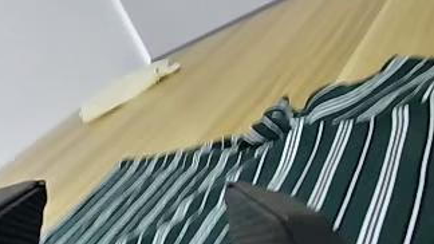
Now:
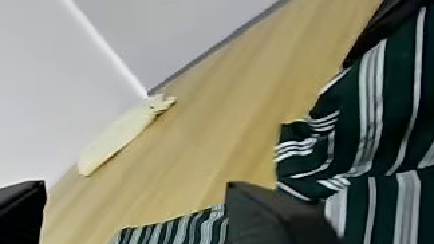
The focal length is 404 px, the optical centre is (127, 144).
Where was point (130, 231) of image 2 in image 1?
[130, 162]
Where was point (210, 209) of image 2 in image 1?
[200, 147]
